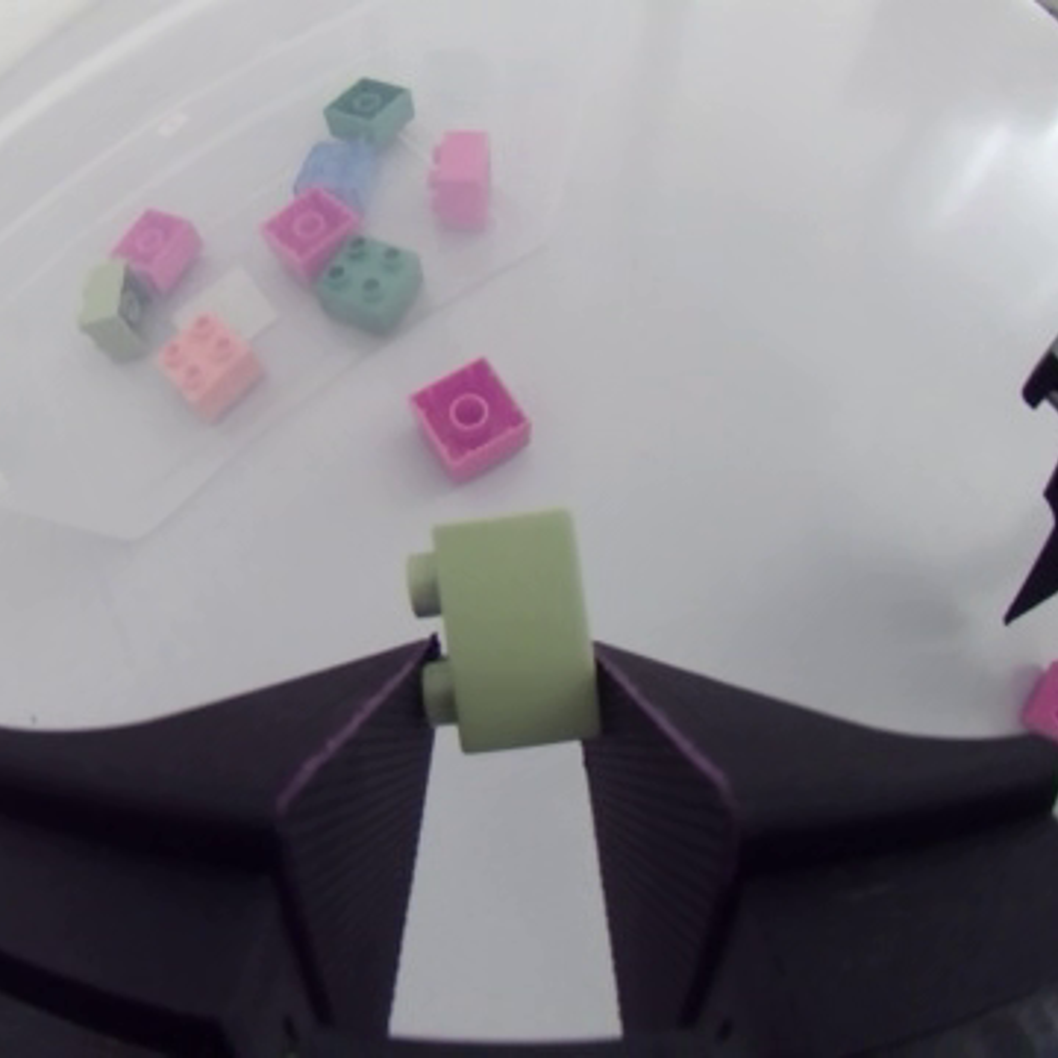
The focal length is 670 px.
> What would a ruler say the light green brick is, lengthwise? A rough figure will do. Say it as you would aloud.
Three centimetres.
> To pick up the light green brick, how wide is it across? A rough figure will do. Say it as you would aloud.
Two centimetres.
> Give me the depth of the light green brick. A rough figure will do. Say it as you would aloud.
Nine centimetres.
